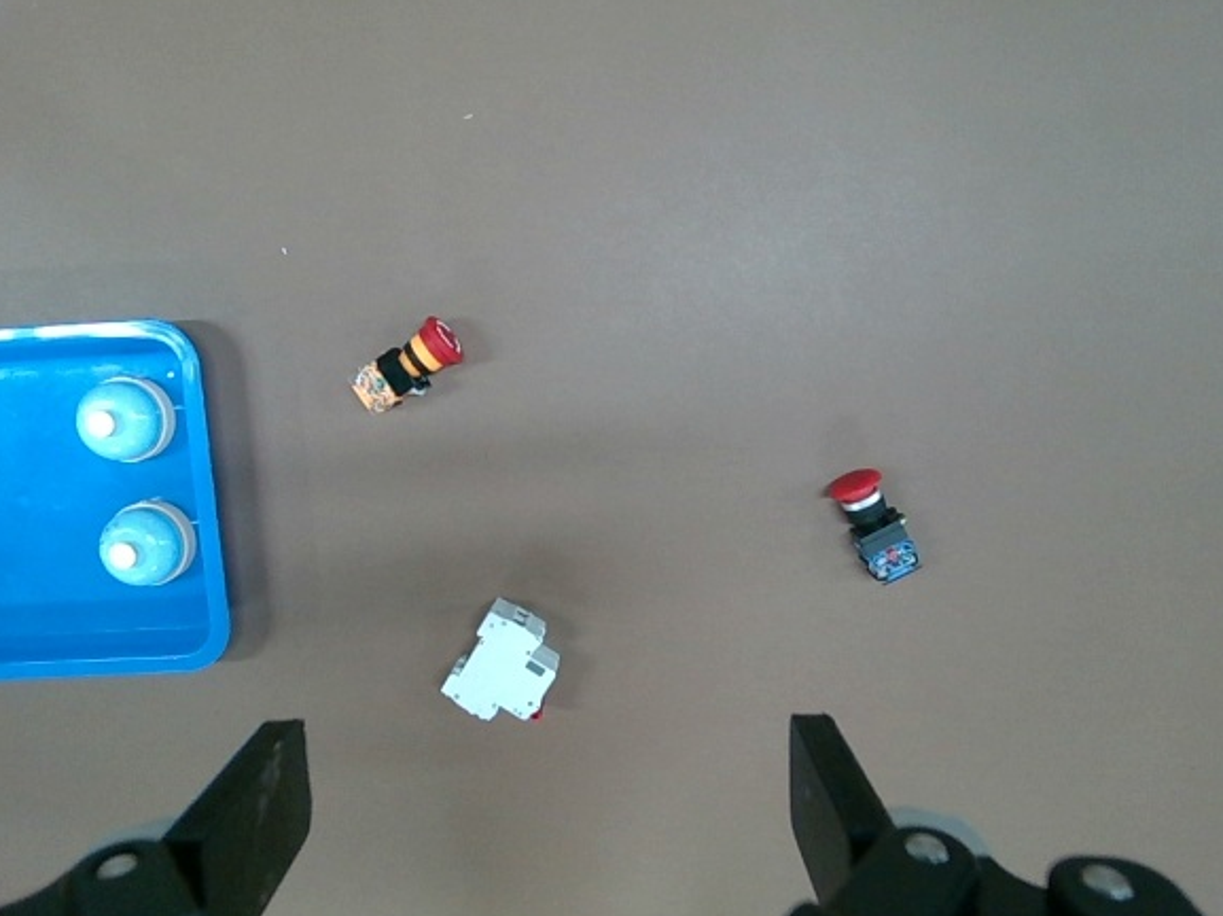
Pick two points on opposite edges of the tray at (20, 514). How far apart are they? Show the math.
Physical size ≈ 26.3 cm
Edges: (59, 326), (75, 676)
Size in the image = sqrt((75 - 59)^2 + (676 - 326)^2) = 350 px
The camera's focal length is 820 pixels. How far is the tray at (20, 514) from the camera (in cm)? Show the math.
Depth = focal length * physical size / size in the image = 820 * 26.3 / 350 = 61.6 cm
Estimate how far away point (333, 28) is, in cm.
57.9
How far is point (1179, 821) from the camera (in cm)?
62.2
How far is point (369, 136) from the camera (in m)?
0.59
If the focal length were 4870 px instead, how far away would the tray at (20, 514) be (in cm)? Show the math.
Depth = focal length * physical size / size in the image = 4870 * 26.3 / 350 = 365.9 cm
